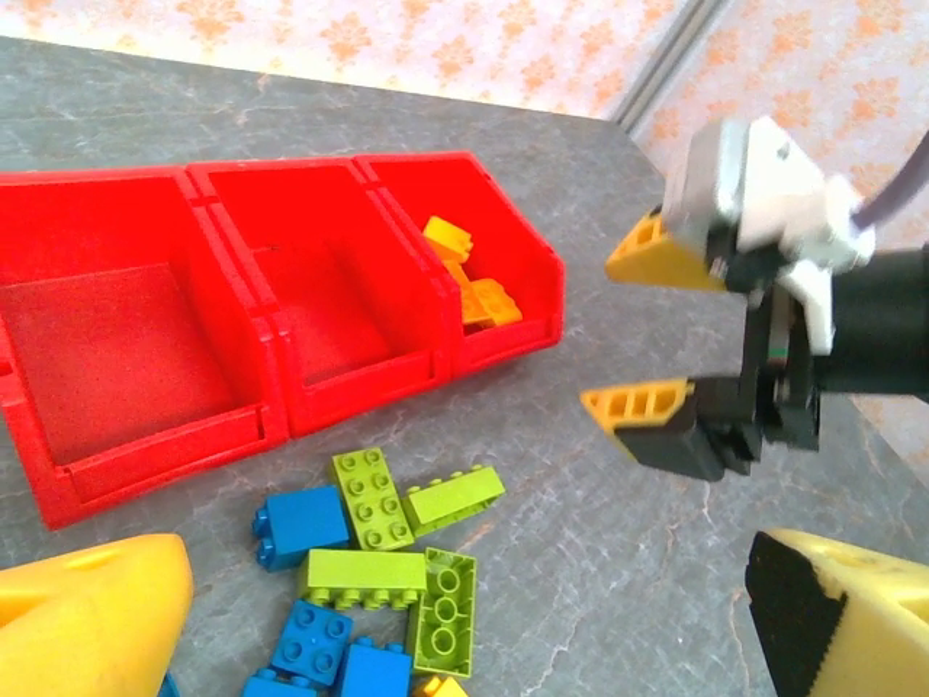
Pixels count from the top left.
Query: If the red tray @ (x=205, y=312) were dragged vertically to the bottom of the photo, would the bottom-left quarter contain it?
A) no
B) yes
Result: B
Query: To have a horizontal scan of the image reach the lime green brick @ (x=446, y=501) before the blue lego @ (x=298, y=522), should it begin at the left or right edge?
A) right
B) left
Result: A
